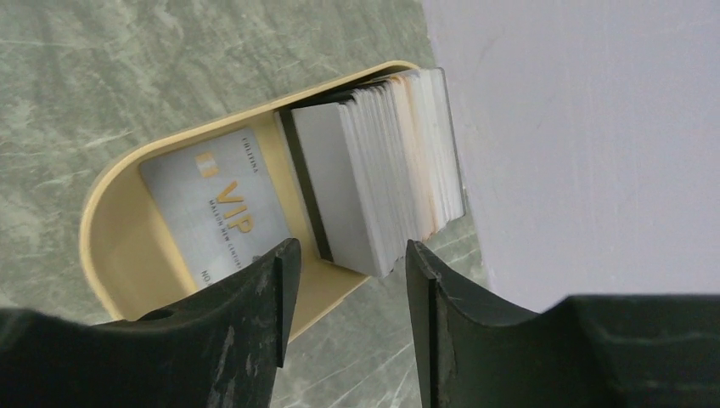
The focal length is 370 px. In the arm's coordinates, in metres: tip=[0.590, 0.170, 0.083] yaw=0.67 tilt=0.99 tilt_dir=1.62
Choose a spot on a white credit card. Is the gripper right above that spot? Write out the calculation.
White credit card: at (208, 182)
Spot straight below the gripper: (275, 225)
Error right in the picture ~ -0.034 m
Error up in the picture ~ 0.025 m
Picture right, in the arm's axes = (cos(yaw), sin(yaw)) = (cos(0.67), sin(0.67)) = (0.784, 0.621)
Picture up, in the arm's axes = (-sin(yaw), cos(yaw)) = (-0.621, 0.784)
Move = error right * picture right + error up * picture up = -0.034 * (0.784, 0.621) + 0.025 * (-0.621, 0.784) = (-0.042, -0.002) m
Target = tip + move = (0.590, 0.170) + (-0.042, -0.002) = (0.548, 0.168) m
Length of the move = sqrt((-0.042)**2 + (-0.002)**2) = 0.042 m
Lined up (within 0.02 m)? 0.042 >= 0.02, so no
